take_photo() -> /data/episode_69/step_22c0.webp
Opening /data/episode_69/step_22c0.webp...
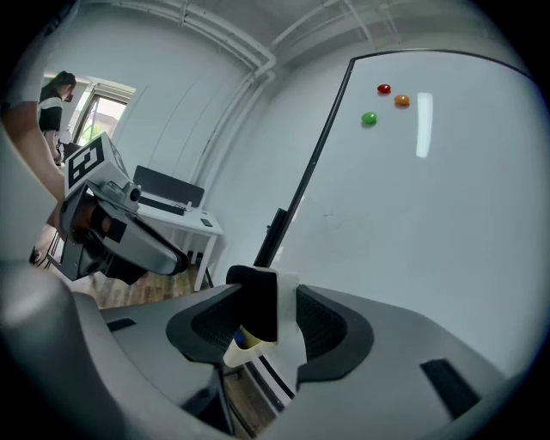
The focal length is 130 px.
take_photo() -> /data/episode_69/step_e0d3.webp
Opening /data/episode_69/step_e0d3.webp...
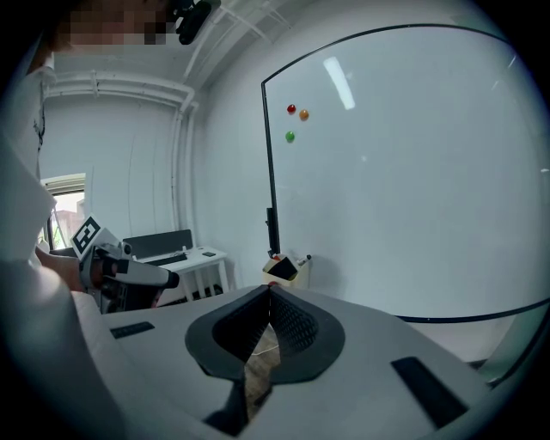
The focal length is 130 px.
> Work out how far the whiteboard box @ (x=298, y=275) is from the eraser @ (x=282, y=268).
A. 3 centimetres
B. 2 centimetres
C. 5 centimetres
C
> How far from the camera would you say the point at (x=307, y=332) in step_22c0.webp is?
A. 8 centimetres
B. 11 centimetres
A
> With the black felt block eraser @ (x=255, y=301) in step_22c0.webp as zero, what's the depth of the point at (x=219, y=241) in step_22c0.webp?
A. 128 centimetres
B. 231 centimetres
A
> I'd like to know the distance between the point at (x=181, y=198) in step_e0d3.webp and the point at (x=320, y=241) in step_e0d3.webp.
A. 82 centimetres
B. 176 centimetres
B
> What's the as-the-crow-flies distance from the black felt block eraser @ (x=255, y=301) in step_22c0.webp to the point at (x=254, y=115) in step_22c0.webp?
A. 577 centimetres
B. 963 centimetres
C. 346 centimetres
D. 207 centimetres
D
